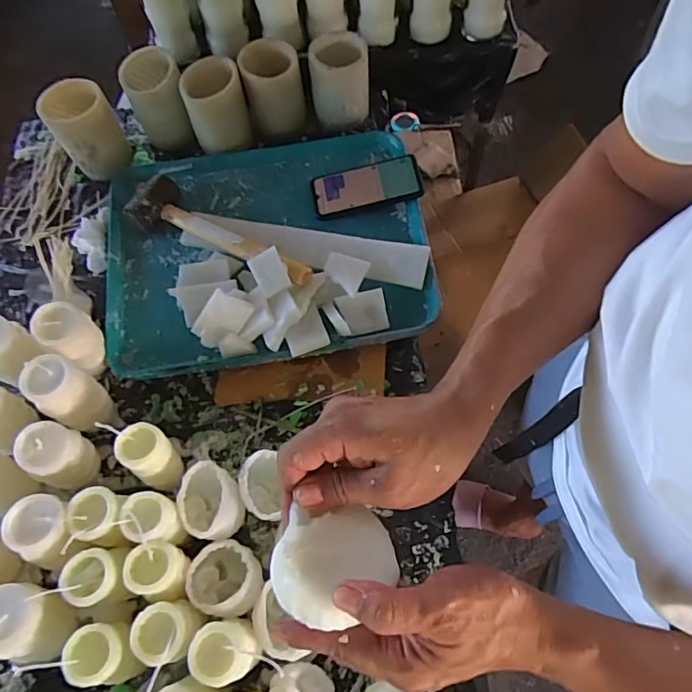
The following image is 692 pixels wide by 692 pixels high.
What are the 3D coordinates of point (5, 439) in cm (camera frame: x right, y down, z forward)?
(-40.0, 11.1, 61.7)

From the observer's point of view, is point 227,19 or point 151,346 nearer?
point 151,346

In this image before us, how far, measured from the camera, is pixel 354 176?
783 millimetres

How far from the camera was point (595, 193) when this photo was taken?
372 mm

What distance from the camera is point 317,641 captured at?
0.308 metres

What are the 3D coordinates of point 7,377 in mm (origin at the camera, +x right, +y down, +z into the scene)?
(-417, 40, 651)

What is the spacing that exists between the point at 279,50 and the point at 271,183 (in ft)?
0.605

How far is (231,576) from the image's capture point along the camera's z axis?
0.600 meters

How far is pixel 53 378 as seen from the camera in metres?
0.600

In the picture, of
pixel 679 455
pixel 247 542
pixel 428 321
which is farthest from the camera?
pixel 428 321

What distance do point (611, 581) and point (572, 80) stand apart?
195.7 centimetres

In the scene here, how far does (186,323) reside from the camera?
0.722 m

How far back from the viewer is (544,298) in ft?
1.197

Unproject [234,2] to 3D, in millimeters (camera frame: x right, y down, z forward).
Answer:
(-169, -520, 822)

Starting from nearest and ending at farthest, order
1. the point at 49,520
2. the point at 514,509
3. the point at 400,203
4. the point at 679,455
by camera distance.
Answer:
the point at 679,455 < the point at 49,520 < the point at 400,203 < the point at 514,509

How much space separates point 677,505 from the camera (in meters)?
0.275

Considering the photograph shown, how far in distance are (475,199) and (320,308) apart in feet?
1.792

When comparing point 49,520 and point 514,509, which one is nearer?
point 49,520

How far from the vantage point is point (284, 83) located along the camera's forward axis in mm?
773

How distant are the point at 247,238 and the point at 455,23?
49.7 centimetres

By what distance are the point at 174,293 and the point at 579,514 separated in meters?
0.554

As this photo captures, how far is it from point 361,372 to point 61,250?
0.407 m

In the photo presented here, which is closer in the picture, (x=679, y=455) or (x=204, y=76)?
(x=679, y=455)
